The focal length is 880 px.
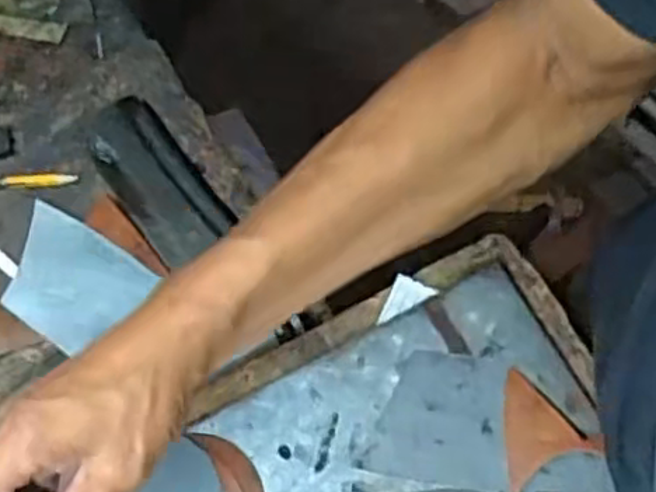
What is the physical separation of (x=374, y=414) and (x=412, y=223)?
0.13m

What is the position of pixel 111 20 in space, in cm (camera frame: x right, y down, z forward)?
(-16.6, -17.3, 67.2)

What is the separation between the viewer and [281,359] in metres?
0.51

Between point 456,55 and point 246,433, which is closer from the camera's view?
point 456,55

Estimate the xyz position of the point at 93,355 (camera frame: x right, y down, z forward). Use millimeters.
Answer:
(-105, 49, 386)

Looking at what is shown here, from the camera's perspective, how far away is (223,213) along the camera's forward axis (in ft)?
1.90

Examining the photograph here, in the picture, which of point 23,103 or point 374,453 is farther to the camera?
point 23,103

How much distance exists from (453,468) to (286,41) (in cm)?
149.3

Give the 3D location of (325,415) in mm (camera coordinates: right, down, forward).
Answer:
(-1, 96, 499)

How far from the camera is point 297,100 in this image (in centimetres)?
198.6

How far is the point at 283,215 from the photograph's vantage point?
0.41m

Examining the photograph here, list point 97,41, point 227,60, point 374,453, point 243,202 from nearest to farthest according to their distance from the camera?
point 374,453 < point 243,202 < point 97,41 < point 227,60

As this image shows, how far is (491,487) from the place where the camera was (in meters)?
0.48

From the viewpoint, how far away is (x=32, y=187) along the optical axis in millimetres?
590

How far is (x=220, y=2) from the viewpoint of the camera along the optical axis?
183.6cm

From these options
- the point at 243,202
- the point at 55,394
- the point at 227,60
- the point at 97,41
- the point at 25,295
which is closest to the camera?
the point at 55,394

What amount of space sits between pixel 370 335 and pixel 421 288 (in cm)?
4.2

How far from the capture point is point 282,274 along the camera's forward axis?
1.312 feet

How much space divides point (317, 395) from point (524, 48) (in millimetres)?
224

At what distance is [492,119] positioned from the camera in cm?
40.5

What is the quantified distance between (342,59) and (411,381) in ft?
4.79

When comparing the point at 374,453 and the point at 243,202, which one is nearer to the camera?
the point at 374,453

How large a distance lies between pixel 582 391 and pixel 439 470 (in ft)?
0.31
